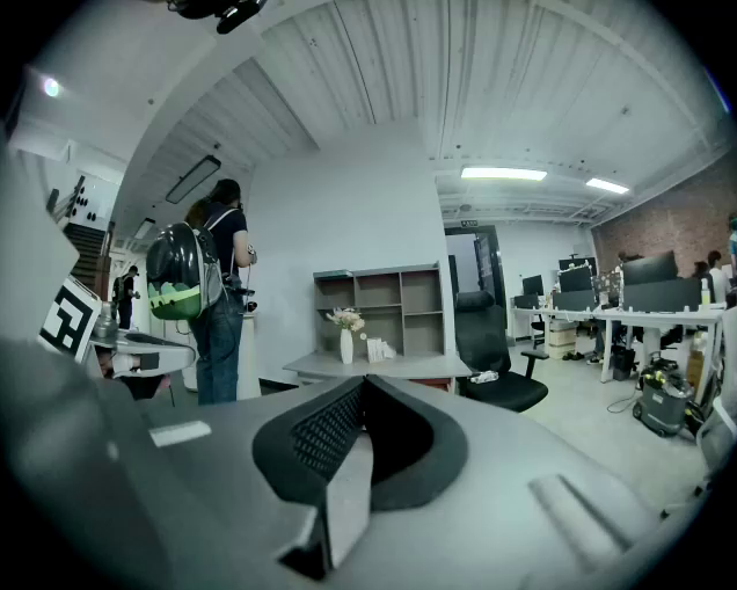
Question: Distance to the spot at 517,247 exceeds distance to the spot at 421,225 by how much? A rough figure will do.
Answer: The spot at 517,247 is 183 centimeters farther back.

Question: From the camera's point of view, how much farther is the spot at 269,354 than the spot at 343,278? A rough figure will do.
Answer: Around 23 centimeters deeper.

Question: What is the distance between the camera and the spot at 418,395? A rough figure will do.
Answer: Its depth is about 8 centimeters.

Question: Guess how far the spot at 457,209 is from the lens. A rough figure will do.
Answer: Depth: 282 centimeters.

Question: please estimate depth for the spot at 265,362
A rough figure will do.
Answer: Roughly 147 centimeters from the viewpoint.

